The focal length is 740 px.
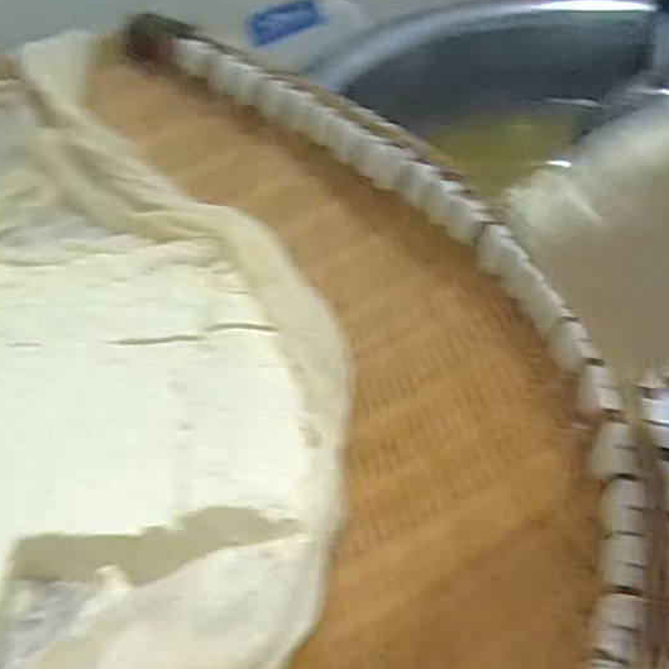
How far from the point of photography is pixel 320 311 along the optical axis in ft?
1.374

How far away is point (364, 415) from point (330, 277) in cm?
10.1

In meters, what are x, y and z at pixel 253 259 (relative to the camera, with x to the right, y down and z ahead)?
(-0.048, -0.044, 0.433)

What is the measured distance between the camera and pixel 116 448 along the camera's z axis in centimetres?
38.8

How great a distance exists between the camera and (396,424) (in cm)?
36.9

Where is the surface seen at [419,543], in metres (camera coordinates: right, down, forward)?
(0.037, 0.091, 0.320)

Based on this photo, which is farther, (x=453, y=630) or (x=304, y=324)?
(x=304, y=324)

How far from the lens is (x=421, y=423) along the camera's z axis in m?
0.361

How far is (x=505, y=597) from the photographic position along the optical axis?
276 millimetres

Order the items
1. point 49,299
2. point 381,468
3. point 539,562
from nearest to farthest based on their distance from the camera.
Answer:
point 539,562
point 381,468
point 49,299

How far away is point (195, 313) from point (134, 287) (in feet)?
0.173

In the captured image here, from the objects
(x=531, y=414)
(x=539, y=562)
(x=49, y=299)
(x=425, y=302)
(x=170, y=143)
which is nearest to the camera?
(x=539, y=562)

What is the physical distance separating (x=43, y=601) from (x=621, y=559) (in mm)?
275

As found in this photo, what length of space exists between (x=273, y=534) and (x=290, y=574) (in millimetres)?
23

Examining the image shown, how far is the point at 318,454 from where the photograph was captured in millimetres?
368

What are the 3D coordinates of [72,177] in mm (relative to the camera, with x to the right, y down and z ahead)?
(-187, -112, 526)

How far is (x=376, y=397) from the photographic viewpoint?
384 mm

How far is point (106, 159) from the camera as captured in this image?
0.522 m

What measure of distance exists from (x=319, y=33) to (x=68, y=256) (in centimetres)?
35.3

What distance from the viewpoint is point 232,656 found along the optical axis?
0.296 m

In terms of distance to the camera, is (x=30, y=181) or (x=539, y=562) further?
(x=30, y=181)

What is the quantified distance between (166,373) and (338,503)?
13.0 cm
